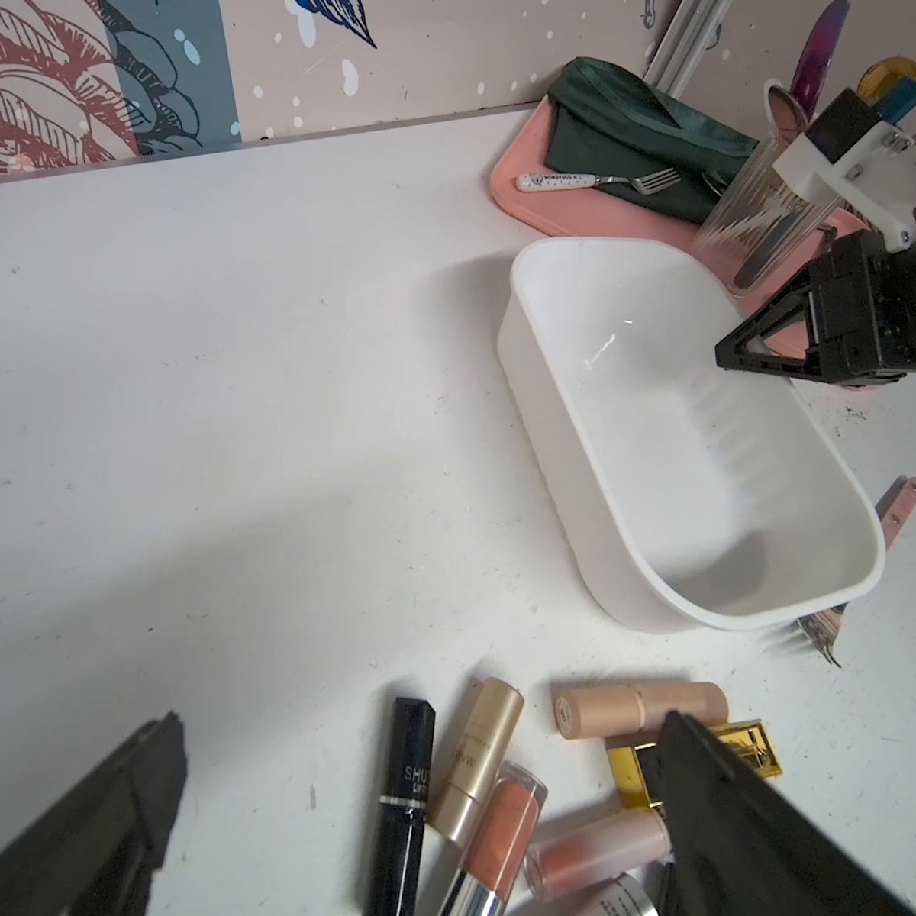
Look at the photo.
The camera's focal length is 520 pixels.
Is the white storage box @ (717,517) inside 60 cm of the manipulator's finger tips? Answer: yes
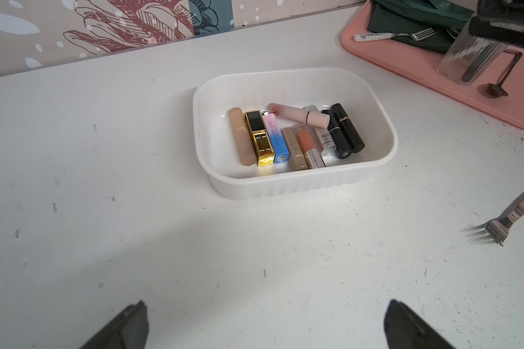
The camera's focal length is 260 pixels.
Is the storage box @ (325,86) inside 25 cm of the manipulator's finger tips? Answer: no
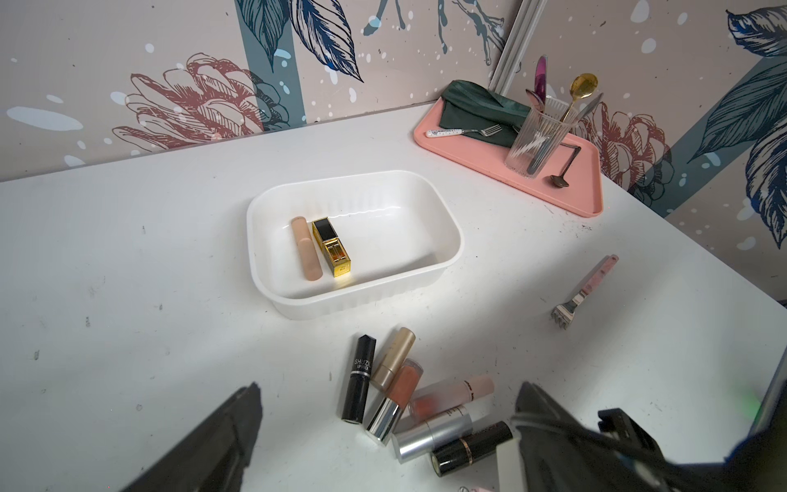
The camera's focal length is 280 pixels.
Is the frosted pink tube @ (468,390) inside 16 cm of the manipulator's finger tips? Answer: no
